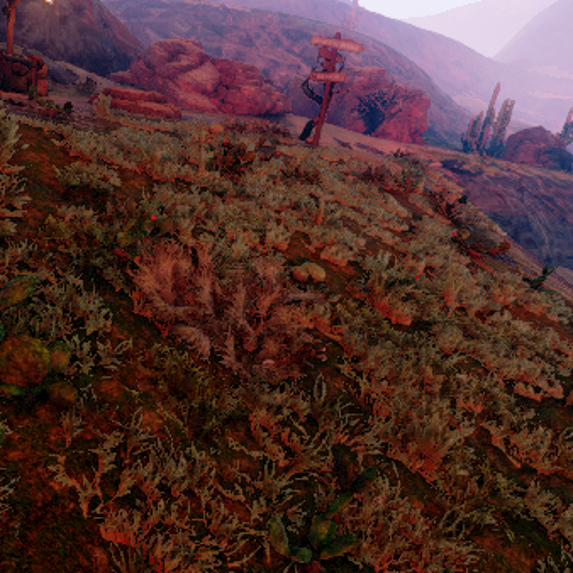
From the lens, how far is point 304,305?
4.37 meters

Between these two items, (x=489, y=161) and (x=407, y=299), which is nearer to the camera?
(x=407, y=299)

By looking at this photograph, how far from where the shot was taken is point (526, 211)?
34951mm

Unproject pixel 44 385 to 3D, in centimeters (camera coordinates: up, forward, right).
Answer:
(-43, 226, -106)

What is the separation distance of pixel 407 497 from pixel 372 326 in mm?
1991

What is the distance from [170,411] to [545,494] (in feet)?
7.81

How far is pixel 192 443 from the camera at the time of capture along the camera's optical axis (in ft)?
8.17

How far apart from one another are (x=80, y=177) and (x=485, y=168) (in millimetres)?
35286

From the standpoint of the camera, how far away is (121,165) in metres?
5.91

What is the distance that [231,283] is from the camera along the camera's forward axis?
3.86 metres

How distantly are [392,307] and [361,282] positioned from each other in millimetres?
468

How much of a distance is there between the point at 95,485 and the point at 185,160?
6.05 metres

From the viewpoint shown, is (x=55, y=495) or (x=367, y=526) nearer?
(x=55, y=495)

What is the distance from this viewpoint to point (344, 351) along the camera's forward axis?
425 cm

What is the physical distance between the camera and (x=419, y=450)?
3.32 m

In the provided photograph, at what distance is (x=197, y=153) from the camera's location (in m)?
7.85

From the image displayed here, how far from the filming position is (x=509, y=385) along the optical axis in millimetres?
4860

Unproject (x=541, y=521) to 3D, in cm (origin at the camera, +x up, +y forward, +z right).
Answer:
(-130, 331, 139)

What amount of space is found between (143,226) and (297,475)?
94.6 inches

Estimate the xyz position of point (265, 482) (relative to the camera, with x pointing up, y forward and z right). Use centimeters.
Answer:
(-91, 258, -11)

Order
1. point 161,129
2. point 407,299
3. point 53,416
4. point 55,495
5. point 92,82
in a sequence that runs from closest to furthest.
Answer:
1. point 55,495
2. point 53,416
3. point 407,299
4. point 161,129
5. point 92,82

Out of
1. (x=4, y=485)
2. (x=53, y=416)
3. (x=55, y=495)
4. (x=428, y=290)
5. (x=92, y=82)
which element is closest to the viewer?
(x=4, y=485)

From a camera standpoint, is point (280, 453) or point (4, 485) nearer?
point (4, 485)
